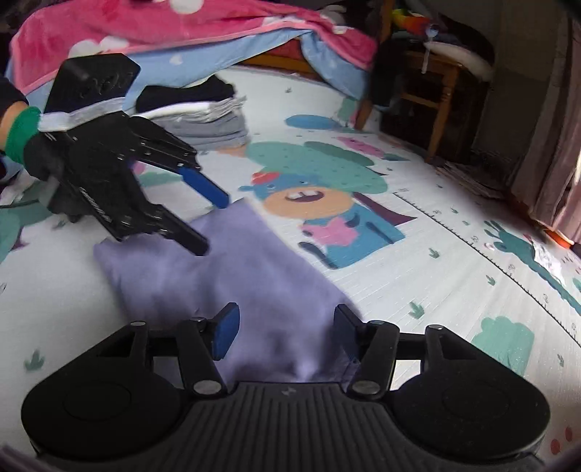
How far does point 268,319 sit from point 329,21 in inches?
39.36

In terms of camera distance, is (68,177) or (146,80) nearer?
(68,177)

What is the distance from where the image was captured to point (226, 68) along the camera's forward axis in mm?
666

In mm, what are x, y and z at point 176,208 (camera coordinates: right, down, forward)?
(-155, -54, 360)

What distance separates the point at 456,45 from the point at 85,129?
1.109 metres

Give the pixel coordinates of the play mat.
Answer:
[453, 254]

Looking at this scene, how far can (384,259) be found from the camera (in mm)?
337

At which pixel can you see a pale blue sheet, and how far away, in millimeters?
(203, 60), 610 millimeters

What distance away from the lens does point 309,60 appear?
2.590ft

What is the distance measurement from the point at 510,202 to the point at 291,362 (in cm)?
94.3

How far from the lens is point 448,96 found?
722mm

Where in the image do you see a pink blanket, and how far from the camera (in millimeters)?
(203, 21), 519 millimeters

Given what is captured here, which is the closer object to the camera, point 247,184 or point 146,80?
point 247,184

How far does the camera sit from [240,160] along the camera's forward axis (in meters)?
0.538

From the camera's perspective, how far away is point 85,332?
0.180 meters

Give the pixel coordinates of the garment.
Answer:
[232,275]

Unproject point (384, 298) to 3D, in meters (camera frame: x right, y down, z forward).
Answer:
(0.107, 0.057, 0.278)

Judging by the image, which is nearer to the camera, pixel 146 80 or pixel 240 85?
pixel 146 80

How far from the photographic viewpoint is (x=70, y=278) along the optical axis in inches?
8.65

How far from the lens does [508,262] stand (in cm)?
39.6

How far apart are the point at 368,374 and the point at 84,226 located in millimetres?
378
